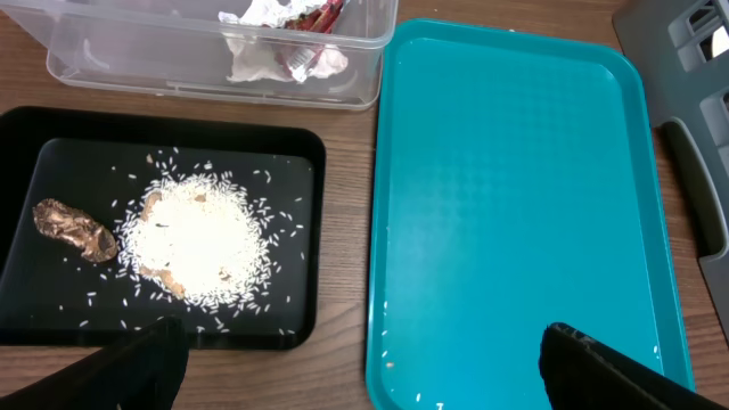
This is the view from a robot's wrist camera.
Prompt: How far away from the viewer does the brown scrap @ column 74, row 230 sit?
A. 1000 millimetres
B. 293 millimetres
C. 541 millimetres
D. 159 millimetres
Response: B

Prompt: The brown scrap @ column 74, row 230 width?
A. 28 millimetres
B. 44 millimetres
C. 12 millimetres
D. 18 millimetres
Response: A

